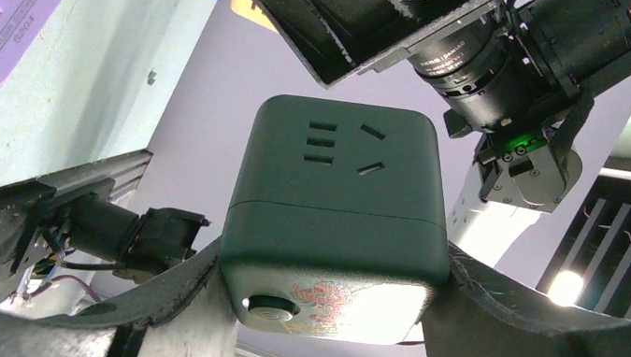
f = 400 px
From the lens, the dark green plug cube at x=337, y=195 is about 10.2 cm away.
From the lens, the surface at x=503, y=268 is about 92.8 cm away.
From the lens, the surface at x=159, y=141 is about 78.2 cm away.
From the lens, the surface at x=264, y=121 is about 11.7 cm away.
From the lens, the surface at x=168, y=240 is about 46.3 cm away.
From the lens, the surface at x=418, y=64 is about 24.8 cm away.
